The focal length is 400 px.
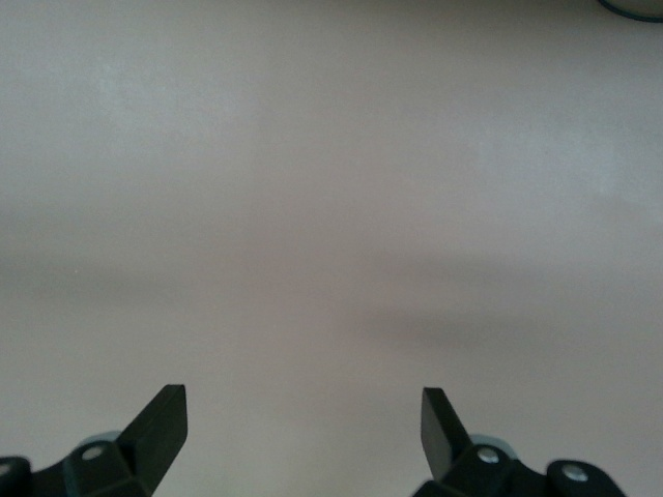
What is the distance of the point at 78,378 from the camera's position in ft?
1.86

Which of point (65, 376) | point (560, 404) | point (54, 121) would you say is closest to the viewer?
point (54, 121)

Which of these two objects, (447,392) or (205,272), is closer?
(205,272)

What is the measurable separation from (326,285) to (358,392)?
172 mm

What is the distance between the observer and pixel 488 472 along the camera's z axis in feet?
0.32

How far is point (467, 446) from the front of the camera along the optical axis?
0.11 metres

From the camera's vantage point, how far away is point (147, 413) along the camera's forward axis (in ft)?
0.41

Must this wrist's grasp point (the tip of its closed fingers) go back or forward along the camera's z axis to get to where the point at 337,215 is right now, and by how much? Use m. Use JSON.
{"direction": "forward", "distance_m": 0.375}

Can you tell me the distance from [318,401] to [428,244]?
279 mm

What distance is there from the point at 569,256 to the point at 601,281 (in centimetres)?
6.4

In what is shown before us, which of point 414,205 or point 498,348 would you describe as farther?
point 498,348

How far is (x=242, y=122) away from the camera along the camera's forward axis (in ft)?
1.67

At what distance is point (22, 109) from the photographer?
493 mm

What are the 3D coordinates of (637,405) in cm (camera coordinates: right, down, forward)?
(46.5, 23.8, 60.9)

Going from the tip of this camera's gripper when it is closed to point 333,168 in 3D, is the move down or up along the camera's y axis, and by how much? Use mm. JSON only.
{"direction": "up", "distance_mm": 167}

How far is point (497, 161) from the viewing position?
0.53 metres

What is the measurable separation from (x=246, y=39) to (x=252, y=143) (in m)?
0.12

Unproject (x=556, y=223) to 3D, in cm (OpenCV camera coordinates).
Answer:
(30.9, -3.7, 55.2)

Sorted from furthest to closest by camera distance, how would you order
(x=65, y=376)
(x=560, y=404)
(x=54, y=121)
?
1. (x=560, y=404)
2. (x=65, y=376)
3. (x=54, y=121)

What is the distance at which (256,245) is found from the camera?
54.2cm

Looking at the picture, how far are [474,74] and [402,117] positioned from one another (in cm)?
10.7

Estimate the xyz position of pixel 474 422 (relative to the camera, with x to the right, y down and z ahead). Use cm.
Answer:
(21.4, 26.3, 60.5)

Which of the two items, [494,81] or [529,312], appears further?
[529,312]

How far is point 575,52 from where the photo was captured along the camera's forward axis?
0.51 m

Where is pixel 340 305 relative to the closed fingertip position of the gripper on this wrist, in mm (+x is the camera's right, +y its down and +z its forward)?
(19, 19, 401)

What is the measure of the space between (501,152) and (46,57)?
58.5 centimetres

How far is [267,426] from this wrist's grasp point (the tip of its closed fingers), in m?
0.48
